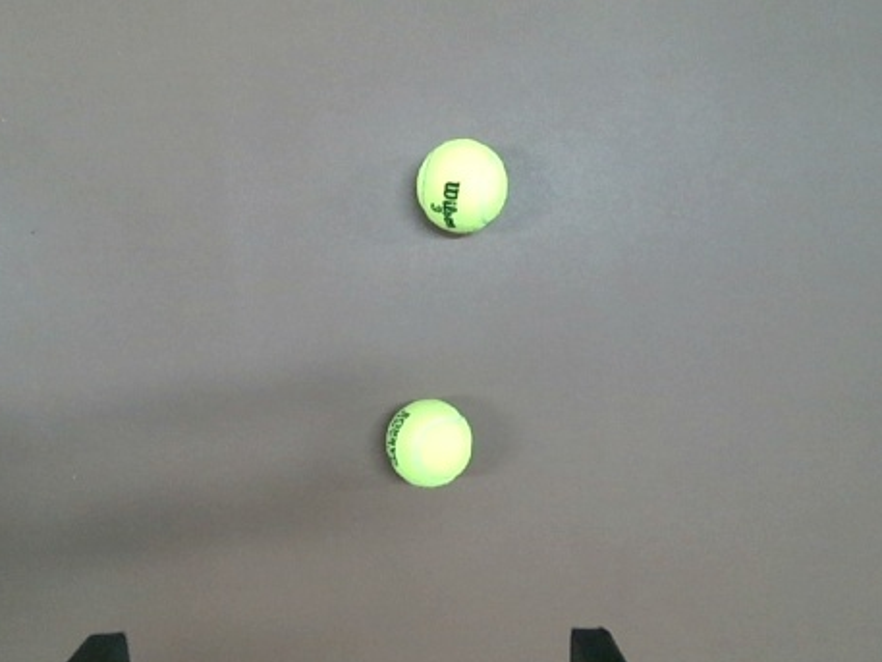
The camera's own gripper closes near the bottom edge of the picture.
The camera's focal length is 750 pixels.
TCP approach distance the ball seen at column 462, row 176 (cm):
38.6
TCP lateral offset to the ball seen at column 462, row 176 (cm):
right: 5.9
